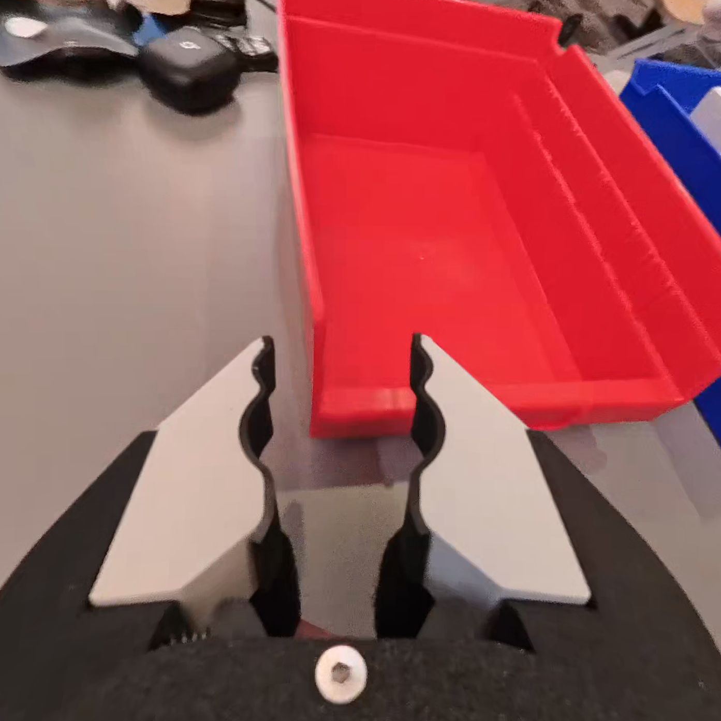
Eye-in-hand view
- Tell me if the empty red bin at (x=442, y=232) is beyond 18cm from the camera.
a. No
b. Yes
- b
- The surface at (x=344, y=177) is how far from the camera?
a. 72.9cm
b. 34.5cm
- b
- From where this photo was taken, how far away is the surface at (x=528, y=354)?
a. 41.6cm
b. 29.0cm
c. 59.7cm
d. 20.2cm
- b
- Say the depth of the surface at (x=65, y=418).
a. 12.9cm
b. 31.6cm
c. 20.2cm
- c
